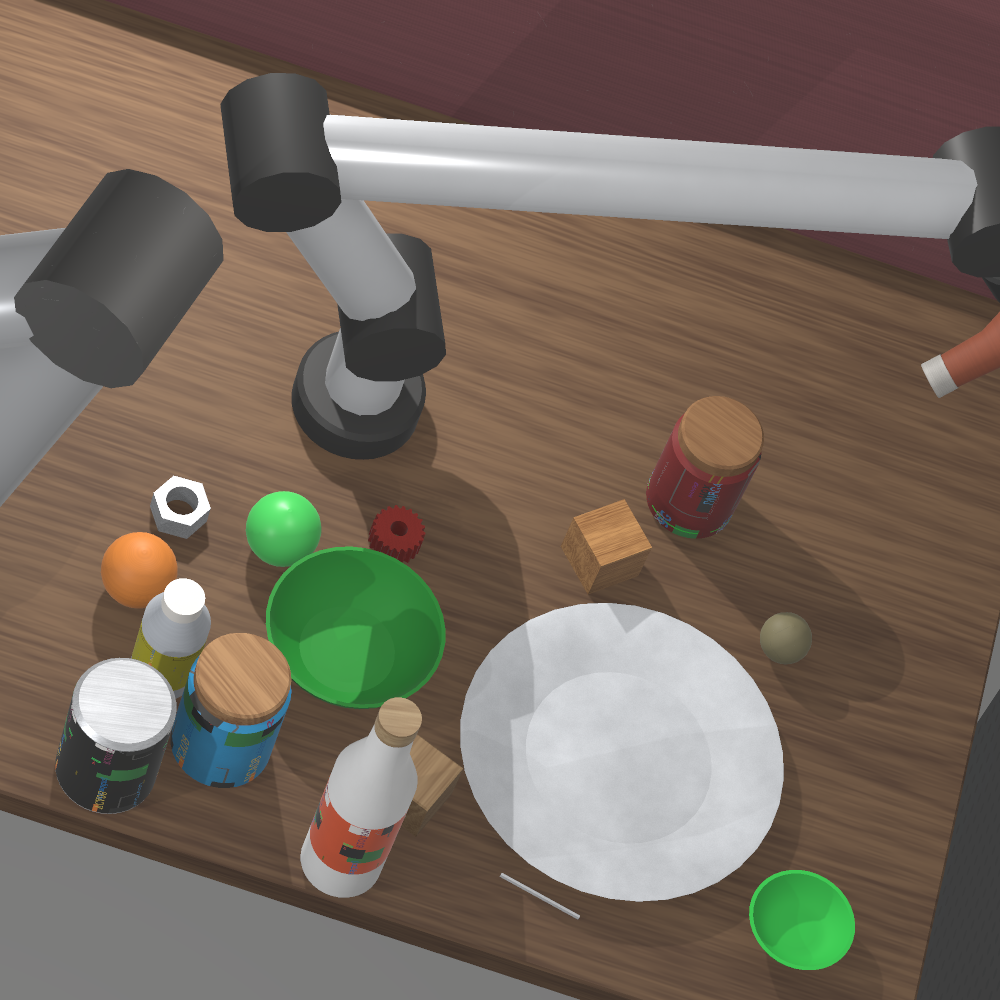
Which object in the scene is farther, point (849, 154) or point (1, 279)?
point (849, 154)

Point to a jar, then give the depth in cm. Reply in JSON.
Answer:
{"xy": [705, 467], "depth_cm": 325.4}

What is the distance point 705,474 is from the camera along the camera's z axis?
326.3 cm

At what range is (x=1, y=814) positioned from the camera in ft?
13.063

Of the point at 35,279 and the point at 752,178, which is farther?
the point at 752,178

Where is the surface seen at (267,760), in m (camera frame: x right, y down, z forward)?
(-0.170, 0.190, 3.151)

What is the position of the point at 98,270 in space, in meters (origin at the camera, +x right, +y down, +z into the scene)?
(-0.247, -0.141, 2.655)

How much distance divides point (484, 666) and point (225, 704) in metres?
0.252

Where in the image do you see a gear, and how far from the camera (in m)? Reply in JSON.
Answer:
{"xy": [400, 527], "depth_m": 3.280}

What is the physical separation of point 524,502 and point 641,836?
11.49 inches

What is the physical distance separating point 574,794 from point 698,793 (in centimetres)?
9.6

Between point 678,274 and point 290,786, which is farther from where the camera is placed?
point 678,274

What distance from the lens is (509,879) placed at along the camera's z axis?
316.0cm

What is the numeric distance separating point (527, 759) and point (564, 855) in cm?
8.5

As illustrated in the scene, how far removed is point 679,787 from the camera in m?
3.227

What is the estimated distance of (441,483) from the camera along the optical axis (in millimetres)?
3321

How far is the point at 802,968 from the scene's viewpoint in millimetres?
3153

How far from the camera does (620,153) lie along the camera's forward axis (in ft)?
10.049

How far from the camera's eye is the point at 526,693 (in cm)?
323.5
